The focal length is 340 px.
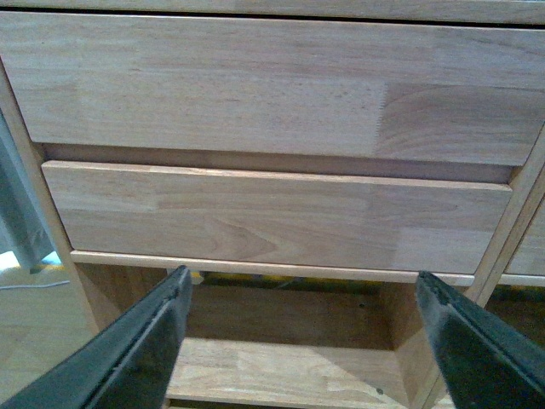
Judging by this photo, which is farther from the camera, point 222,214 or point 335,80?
point 222,214

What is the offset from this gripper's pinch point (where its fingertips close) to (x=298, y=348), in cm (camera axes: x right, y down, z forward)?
(4.8, 28.1, 63.8)

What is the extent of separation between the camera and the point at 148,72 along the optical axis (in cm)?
33.0

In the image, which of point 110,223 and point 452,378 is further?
point 110,223

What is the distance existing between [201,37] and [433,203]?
30.3 centimetres

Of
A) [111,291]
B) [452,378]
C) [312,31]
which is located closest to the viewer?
[452,378]

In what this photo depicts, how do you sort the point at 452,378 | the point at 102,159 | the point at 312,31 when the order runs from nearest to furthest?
the point at 452,378 < the point at 312,31 < the point at 102,159

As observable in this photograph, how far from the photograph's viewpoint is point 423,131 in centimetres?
34.5

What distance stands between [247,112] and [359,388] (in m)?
0.589

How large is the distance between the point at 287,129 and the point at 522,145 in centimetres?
24.4

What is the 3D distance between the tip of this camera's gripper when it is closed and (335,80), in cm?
26.9

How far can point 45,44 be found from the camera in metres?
0.322

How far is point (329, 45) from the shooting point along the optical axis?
1.006ft

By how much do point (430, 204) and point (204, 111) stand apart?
10.72 inches

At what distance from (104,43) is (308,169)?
0.788 ft

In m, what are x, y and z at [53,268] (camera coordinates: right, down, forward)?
(-0.709, 0.193, 1.091)

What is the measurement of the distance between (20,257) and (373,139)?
111.0 cm

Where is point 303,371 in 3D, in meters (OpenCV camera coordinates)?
(0.064, 0.332, 0.695)

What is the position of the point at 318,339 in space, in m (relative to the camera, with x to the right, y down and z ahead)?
(0.105, 0.292, 0.760)

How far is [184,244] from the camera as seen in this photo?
445 millimetres

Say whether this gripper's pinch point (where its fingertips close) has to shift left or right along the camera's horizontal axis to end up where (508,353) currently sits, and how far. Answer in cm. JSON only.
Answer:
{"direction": "right", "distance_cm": 3.8}

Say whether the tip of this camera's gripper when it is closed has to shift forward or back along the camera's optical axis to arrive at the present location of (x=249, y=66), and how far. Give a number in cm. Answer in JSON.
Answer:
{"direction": "forward", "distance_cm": 21.9}

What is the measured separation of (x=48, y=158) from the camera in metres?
0.404

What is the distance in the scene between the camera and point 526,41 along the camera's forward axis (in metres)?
0.295

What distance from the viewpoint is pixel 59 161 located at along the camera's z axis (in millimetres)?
402

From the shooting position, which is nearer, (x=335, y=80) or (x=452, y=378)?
(x=452, y=378)

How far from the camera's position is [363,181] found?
0.380m
